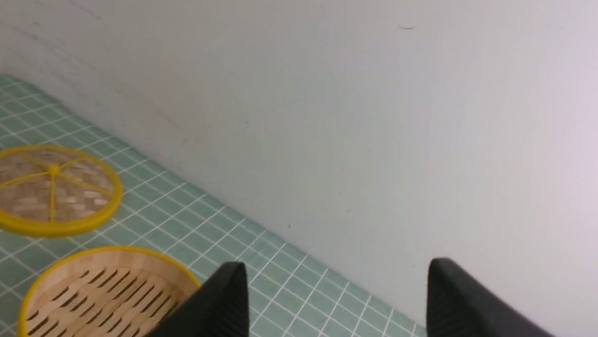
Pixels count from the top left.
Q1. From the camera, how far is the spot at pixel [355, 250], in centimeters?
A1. 85.8 cm

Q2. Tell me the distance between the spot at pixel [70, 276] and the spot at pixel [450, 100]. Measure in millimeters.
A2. 586 mm

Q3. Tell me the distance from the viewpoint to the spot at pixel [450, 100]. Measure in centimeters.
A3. 67.4 cm

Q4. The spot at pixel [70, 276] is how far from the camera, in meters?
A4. 0.653 m

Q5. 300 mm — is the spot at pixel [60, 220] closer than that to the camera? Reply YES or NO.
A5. NO

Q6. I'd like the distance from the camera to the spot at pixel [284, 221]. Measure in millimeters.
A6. 901 mm

